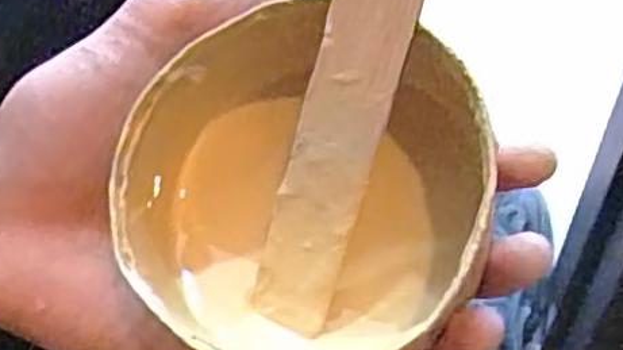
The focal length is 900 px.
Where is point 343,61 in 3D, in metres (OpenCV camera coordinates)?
(0.007, -0.025, 0.202)

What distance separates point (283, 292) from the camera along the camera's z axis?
0.218 meters

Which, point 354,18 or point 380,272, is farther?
point 380,272

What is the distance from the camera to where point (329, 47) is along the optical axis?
0.202 meters

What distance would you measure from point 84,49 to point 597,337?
460mm

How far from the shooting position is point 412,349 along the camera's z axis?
7.88 inches

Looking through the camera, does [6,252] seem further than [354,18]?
Yes

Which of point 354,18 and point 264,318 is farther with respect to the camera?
point 264,318

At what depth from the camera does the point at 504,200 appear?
68.6 centimetres

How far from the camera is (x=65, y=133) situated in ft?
0.720

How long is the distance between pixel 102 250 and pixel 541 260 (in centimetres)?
10.7

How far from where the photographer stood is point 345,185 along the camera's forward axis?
20.8 centimetres

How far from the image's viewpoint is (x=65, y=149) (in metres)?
0.219

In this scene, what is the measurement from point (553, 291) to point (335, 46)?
1.687 ft

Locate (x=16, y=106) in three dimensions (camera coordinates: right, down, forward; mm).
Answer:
(-74, -17, 224)

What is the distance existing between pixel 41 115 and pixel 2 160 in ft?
0.051

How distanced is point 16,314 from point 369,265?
0.296 ft

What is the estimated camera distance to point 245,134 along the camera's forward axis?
0.808ft

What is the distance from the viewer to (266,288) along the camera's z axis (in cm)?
22.1

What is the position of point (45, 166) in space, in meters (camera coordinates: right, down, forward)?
(-0.066, -0.002, 0.220)

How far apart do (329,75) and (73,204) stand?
7.2 cm
